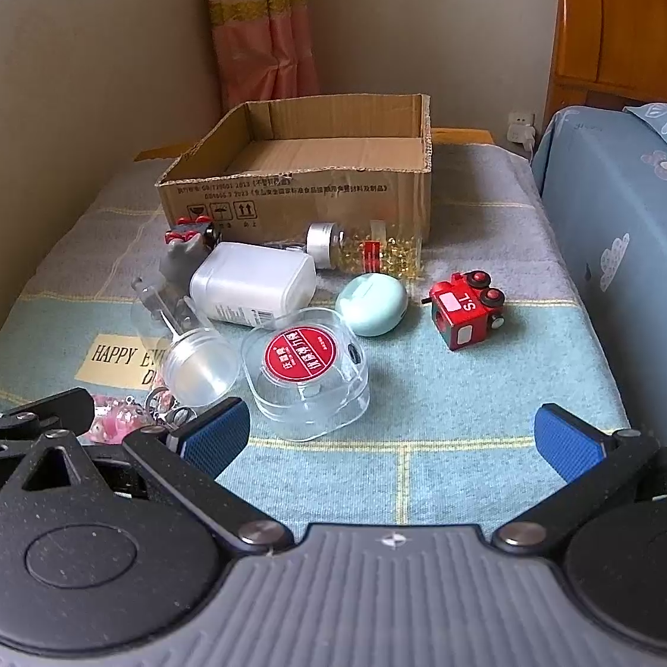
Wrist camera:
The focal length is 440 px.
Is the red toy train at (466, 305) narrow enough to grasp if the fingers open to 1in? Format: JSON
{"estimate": false}
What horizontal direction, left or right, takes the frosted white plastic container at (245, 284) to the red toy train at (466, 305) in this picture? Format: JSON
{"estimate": "right"}
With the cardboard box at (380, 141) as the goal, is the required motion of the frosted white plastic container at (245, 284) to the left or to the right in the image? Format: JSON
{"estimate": "right"}
